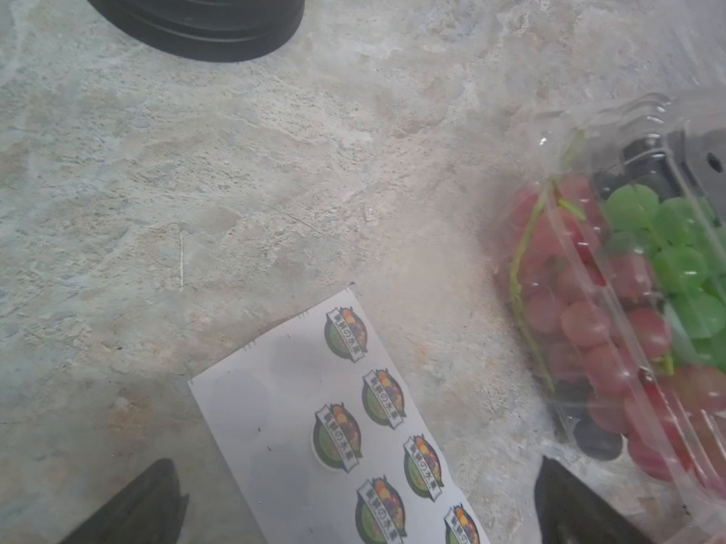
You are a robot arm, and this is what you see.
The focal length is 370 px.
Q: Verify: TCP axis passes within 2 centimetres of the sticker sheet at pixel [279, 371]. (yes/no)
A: no
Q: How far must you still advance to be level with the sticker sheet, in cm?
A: approx. 4.5 centimetres
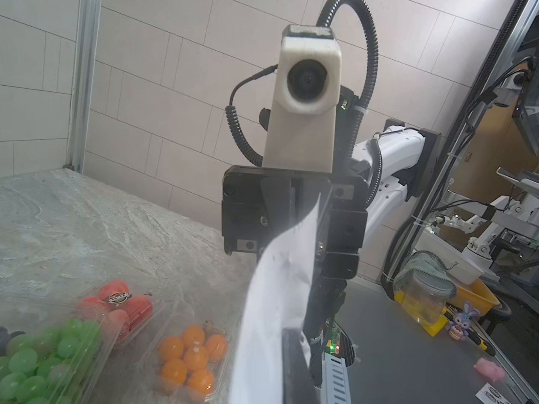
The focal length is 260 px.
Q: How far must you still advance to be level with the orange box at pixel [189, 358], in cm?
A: approx. 14.0 centimetres
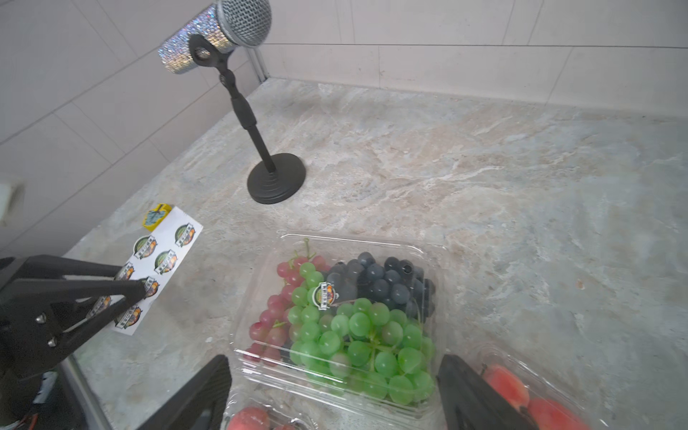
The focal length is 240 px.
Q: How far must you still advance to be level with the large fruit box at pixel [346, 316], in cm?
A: approx. 10.4 centimetres
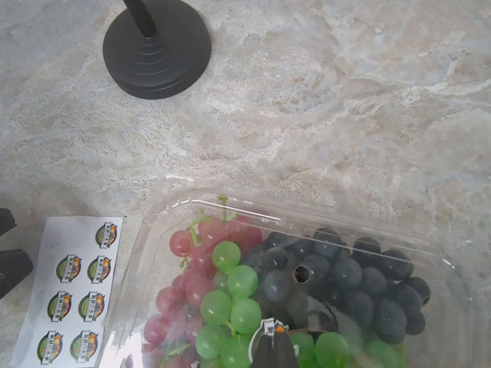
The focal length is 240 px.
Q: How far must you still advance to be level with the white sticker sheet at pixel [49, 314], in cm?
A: approx. 8.7 centimetres
